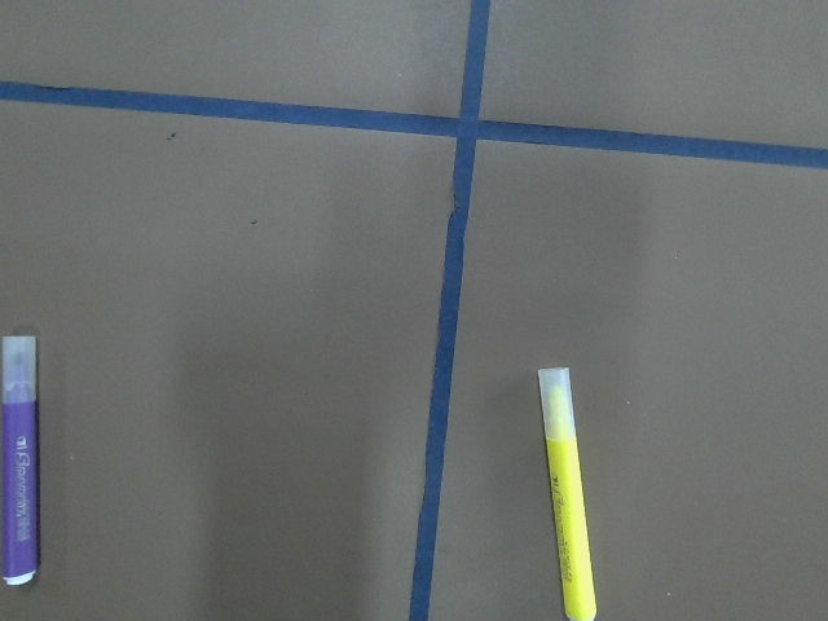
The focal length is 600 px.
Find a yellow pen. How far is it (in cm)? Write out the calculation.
Location: (567, 498)
Opposite edges: (552, 496), (584, 492)
Span in pixels = sqrt((584 - 552)^2 + (496 - 492)^2) = 32 px
Actual span ≈ 1.7 cm
Depth = focal length * actual span / span in pixels = 600 * 1.7 / 32 = 31.9 cm
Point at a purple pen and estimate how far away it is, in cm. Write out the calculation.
Location: (20, 461)
Opposite edges: (18, 335), (21, 585)
Span in pixels = sqrt((21 - 18)^2 + (585 - 335)^2) = 250 px
Actual span ≈ 13.5 cm
Depth = focal length * actual span / span in pixels = 600 * 13.5 / 250 = 32.4 cm
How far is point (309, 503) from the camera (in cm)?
32.4
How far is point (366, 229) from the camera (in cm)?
32.3
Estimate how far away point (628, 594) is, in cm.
31.7
